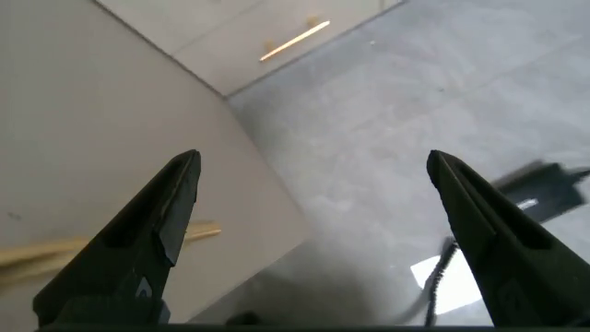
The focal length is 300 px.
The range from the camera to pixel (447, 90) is 0.721 m.
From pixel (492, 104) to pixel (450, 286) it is 0.431 m.
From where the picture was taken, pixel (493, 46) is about 0.707 m away.
